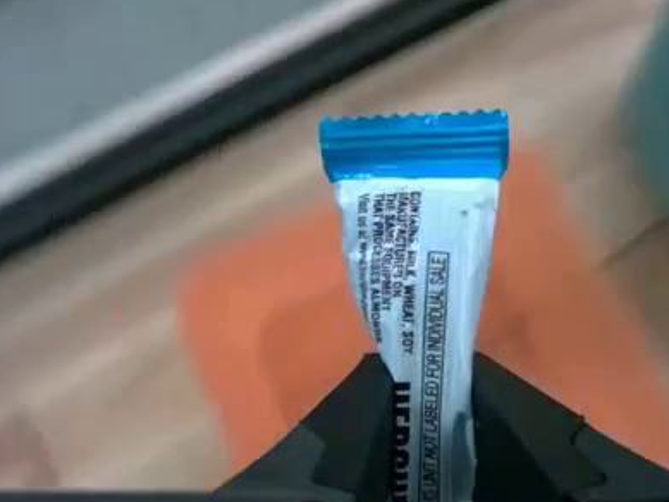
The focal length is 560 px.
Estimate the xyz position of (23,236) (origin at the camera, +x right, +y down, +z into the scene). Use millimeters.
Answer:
(-131, -6, 244)

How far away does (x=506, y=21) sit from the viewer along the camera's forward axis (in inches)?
10.80

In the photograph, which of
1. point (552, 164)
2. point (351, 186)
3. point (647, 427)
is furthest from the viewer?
point (552, 164)

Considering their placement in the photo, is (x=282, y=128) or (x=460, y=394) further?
(x=282, y=128)

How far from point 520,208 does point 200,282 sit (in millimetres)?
144

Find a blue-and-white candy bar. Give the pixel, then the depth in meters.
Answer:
(418,274), 0.093 meters

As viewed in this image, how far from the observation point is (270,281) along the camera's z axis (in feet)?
0.791

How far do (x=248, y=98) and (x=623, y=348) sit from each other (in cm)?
19.4

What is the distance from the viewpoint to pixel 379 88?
10.47 inches

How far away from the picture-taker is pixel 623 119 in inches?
9.74

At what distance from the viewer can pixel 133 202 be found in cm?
25.5

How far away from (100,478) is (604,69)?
288mm

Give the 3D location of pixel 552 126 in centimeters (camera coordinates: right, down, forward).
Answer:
(10.3, -5.8, 25.7)

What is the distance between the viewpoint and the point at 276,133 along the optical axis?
0.262m

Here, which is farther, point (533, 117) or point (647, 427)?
point (533, 117)

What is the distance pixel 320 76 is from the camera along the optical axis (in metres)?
0.257

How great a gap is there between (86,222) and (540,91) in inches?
8.53

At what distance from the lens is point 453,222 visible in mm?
92
